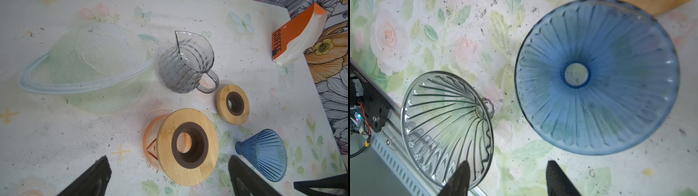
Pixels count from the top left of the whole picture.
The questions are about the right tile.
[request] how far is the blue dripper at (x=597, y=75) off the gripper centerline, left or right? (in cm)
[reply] 8.8 centimetres right
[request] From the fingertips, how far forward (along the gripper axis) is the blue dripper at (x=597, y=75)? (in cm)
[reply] 7.1 centimetres
